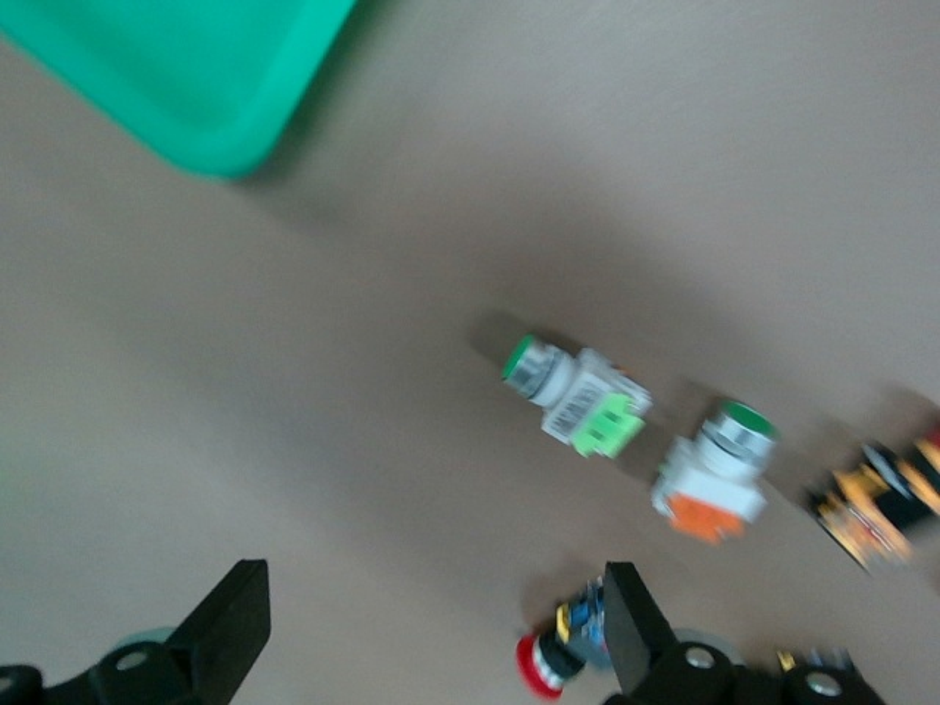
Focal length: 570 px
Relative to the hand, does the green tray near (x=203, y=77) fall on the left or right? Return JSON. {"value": "left"}
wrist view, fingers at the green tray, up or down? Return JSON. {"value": "up"}
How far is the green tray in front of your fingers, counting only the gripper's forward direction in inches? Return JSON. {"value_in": 3.7}
